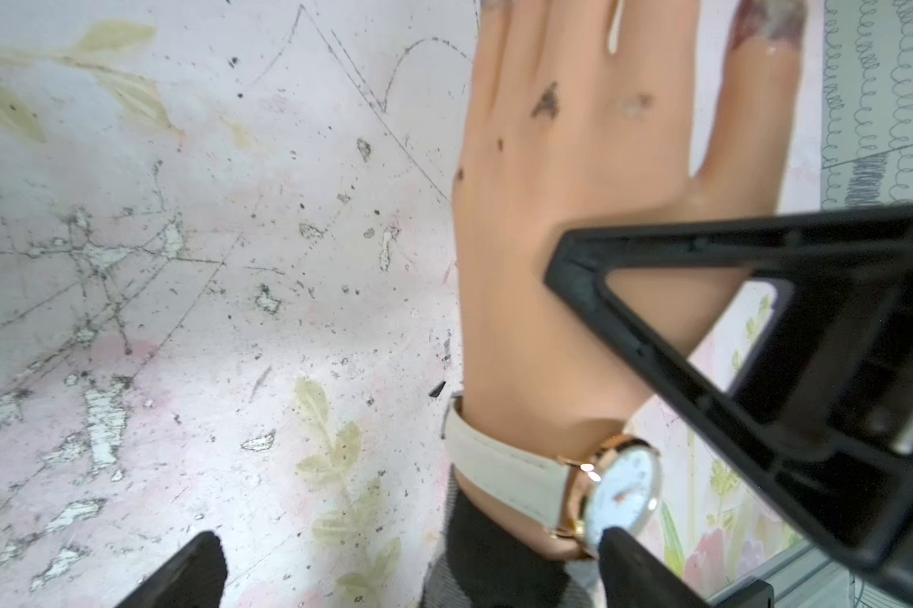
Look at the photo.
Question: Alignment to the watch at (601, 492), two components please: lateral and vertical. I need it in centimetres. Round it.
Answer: Slide 5cm to the right and 0cm up.

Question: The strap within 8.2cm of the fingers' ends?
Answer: yes

